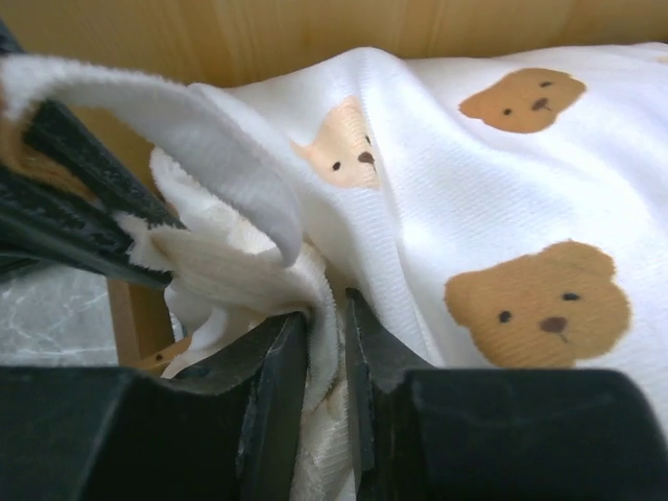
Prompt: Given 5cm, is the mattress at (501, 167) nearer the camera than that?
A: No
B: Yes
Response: A: No

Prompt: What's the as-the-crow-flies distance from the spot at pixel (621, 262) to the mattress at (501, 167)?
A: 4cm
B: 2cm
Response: A: 4cm

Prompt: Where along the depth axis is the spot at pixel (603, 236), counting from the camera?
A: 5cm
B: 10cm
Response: B: 10cm

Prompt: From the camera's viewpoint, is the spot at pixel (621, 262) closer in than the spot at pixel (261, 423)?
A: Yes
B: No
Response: B: No

